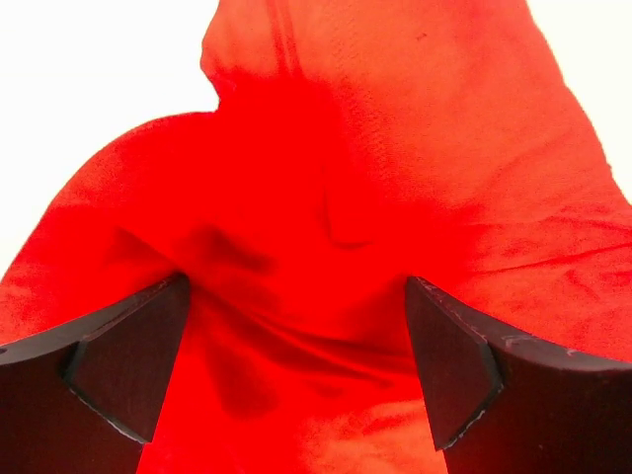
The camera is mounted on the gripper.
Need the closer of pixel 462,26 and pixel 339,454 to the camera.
Pixel 462,26
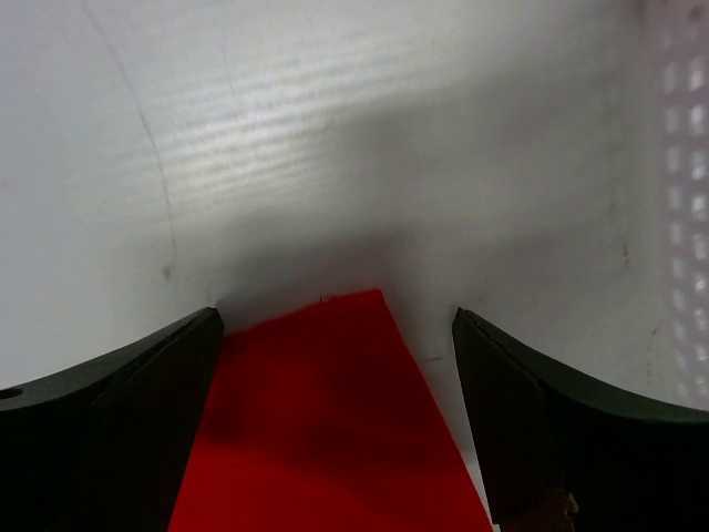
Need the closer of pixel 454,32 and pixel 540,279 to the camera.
Pixel 454,32
